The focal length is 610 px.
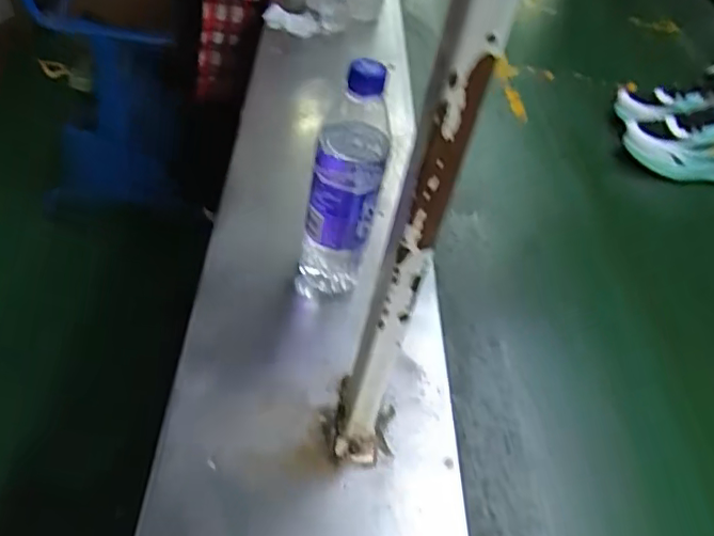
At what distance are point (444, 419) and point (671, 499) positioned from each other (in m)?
0.329

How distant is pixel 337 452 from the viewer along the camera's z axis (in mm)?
484

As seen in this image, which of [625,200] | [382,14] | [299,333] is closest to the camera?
[299,333]

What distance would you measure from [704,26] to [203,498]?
5.259 feet

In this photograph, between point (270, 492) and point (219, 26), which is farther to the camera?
point (219, 26)

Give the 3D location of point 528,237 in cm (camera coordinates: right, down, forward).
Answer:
(20.2, -3.6, 73.1)

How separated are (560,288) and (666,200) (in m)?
0.227

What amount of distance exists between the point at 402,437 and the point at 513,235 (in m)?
0.331

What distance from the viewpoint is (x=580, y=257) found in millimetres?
702

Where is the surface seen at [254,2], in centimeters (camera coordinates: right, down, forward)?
(-20.1, -51.8, 118.3)

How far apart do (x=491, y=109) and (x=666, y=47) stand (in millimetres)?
524

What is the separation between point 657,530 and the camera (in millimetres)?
677

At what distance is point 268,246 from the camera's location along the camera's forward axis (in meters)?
0.645

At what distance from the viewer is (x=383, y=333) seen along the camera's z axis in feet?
1.300

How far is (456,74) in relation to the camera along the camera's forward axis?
262 millimetres

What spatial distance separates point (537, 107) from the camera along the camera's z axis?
90.6 centimetres

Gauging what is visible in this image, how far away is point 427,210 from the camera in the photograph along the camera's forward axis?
319 mm

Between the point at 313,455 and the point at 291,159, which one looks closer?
the point at 313,455

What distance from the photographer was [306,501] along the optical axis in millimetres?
451

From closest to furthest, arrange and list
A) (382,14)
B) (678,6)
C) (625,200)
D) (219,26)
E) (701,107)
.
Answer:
(625,200) < (701,107) < (382,14) < (219,26) < (678,6)

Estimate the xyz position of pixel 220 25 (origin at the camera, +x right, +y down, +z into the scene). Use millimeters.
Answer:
(-258, -458, 1141)

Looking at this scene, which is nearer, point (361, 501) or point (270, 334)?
point (361, 501)

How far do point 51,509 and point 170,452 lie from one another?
2.857 ft
